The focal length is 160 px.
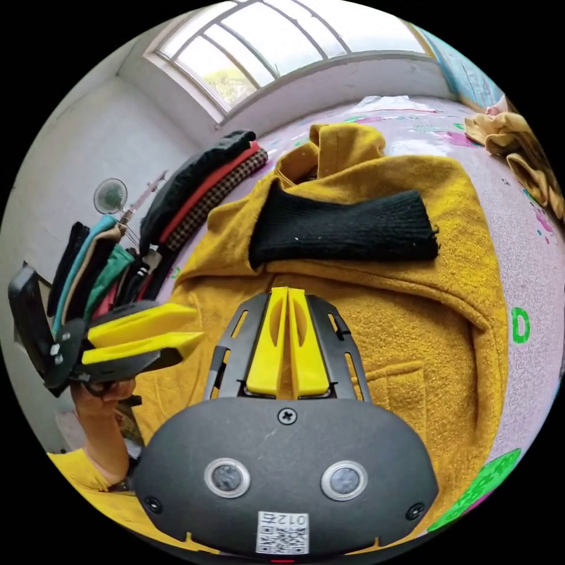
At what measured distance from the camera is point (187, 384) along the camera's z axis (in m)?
0.21

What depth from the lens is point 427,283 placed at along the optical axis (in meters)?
0.13

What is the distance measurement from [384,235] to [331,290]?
0.10 metres

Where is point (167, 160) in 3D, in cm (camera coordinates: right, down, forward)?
(-148.3, -162.0, 141.9)

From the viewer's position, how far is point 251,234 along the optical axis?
0.832ft

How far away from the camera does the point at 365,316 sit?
0.568 ft

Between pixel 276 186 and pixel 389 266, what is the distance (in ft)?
0.75

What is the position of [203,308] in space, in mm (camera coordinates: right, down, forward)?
(-142, 39, 276)

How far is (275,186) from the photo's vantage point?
0.26 meters

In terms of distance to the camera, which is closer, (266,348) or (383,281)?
(266,348)

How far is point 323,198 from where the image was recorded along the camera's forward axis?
254 millimetres

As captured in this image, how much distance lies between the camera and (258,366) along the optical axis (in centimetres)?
6.6

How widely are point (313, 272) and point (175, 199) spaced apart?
649mm

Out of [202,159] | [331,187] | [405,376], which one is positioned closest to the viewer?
[405,376]

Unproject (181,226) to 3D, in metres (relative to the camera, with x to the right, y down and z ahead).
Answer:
(-0.414, -0.246, 0.573)

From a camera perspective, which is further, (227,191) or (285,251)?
(227,191)

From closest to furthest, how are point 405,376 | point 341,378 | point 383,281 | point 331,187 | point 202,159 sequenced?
1. point 341,378
2. point 405,376
3. point 383,281
4. point 331,187
5. point 202,159

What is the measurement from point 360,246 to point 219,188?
0.62 metres

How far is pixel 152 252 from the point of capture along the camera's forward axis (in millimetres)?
587

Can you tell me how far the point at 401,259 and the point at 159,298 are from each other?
2.153 feet

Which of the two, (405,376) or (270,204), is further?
(270,204)

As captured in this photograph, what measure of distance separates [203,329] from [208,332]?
17 millimetres

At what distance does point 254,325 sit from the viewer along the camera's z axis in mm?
85
